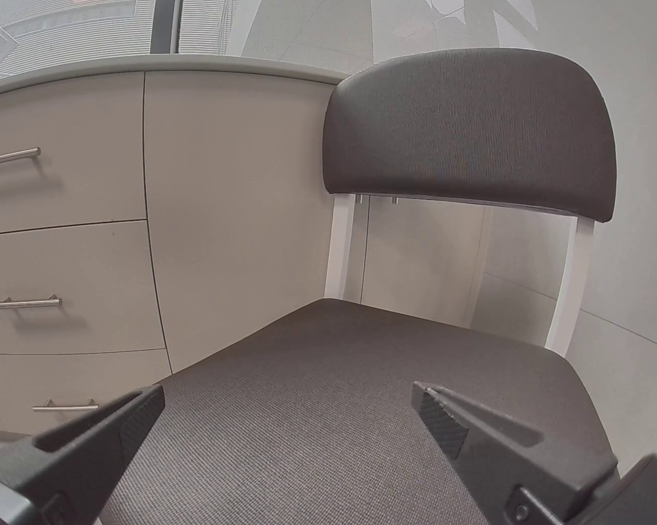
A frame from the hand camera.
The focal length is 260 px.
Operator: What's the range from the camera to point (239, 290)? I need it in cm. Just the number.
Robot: 41.9
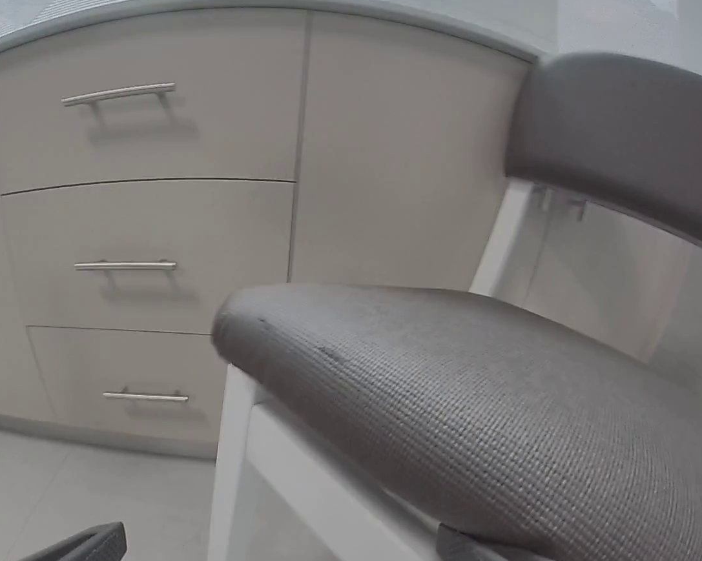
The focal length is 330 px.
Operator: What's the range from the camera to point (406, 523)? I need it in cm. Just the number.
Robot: 10.9
